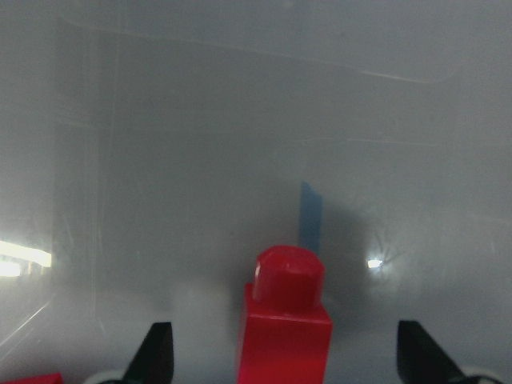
Q: How far is the red block at (286, 324) from the end effector fingertips? [millimeters] A rough figure will do. Digits only.
A: 25
